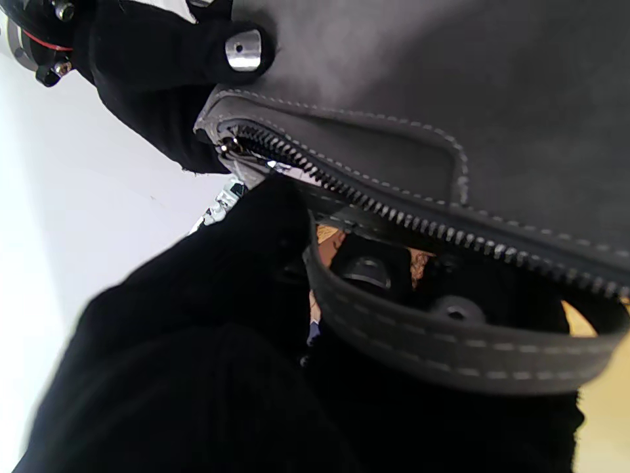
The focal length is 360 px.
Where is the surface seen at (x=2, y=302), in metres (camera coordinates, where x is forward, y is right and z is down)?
(1.019, -0.899, 0.190)

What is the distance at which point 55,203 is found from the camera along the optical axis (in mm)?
1021

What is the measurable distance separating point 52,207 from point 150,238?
0.330m

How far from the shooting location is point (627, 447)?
335mm

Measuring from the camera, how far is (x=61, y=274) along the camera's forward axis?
3.650 feet

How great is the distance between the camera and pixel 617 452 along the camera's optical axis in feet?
1.107

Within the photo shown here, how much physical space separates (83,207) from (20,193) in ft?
0.520

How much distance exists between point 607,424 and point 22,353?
1.441m

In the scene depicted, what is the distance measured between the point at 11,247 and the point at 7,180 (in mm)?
193

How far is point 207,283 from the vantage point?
73 millimetres

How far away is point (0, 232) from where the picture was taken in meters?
0.953

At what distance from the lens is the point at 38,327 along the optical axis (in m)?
1.118

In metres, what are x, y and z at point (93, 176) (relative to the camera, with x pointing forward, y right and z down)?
(1.068, -0.661, -0.179)

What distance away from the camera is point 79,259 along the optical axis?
113.8 centimetres

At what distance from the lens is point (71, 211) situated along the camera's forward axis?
1064 millimetres

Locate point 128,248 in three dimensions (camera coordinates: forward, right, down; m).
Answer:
(1.257, -0.653, 0.043)
